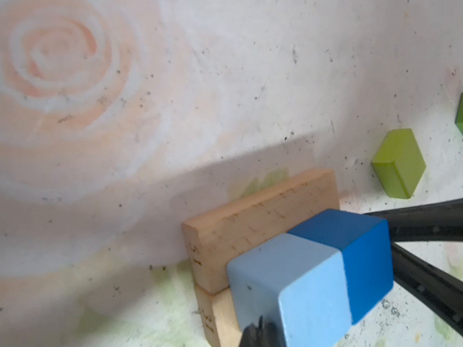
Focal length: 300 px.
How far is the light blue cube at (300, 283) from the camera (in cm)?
9.5
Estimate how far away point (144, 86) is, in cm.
10.6
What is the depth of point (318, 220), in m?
0.13
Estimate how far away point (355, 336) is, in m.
0.19
